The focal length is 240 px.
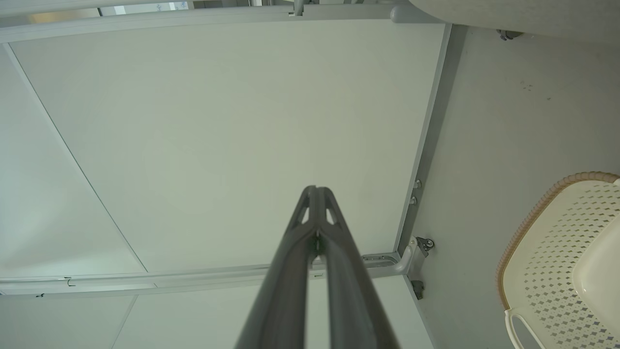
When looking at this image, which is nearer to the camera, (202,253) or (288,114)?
(288,114)

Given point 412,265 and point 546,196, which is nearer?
point 546,196

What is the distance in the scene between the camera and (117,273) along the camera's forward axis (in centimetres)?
109.1

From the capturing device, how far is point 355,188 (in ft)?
2.986

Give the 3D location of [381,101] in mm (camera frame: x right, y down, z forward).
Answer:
(226, -225, 736)

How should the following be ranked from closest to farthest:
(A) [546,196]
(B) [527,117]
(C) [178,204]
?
(A) [546,196]
(B) [527,117]
(C) [178,204]

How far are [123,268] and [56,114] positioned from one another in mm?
735

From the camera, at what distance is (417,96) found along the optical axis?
734mm

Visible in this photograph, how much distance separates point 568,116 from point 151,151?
3.467 ft

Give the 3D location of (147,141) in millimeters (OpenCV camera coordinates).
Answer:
(-516, -103, 759)

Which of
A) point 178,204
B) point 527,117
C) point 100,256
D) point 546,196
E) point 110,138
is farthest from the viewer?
point 100,256

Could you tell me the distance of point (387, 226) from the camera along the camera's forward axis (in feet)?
3.387

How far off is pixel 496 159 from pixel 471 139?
0.336 feet

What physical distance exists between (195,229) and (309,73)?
0.753 meters

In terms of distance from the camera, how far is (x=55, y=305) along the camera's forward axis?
3.211 feet

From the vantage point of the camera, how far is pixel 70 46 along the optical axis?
0.604 m

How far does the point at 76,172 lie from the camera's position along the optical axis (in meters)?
0.799

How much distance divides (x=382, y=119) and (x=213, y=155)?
1.868ft

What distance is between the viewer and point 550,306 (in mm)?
389

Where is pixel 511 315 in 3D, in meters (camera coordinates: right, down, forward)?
(0.349, 0.243, 0.393)

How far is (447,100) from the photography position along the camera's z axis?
2.502 ft

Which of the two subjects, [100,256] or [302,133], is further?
[100,256]

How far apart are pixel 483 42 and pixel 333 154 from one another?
512 mm
